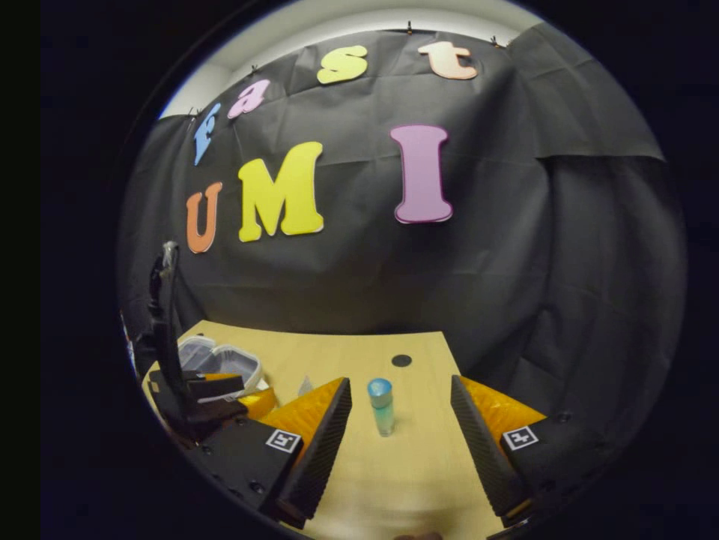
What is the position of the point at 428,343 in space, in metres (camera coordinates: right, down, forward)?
(0.205, 0.255, 0.664)

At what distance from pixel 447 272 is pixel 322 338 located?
18.77 inches

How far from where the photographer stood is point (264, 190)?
0.721m

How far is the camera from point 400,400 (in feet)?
1.450

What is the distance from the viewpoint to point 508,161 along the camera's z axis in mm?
572

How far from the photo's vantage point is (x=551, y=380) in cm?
57.1

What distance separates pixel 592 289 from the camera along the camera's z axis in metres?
0.460

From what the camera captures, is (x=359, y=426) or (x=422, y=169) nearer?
(x=359, y=426)

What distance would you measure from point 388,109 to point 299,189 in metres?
0.407

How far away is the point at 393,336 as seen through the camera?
0.732 meters

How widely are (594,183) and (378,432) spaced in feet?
3.196

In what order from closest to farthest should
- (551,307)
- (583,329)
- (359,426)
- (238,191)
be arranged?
(359,426)
(583,329)
(551,307)
(238,191)

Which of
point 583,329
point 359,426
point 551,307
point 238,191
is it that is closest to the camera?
point 359,426

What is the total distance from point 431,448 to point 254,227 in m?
0.860

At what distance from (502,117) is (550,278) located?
69.3 cm

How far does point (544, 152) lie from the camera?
1.784 feet

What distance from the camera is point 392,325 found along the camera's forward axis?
0.751 metres

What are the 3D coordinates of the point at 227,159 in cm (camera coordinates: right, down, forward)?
(-58.6, -51.4, 77.0)

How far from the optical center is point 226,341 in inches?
30.00

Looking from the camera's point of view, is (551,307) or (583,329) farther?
(551,307)

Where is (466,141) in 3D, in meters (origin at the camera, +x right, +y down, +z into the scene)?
(0.304, -0.453, 0.563)

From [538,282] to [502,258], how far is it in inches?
8.09

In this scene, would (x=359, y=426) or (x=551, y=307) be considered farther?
(x=551, y=307)
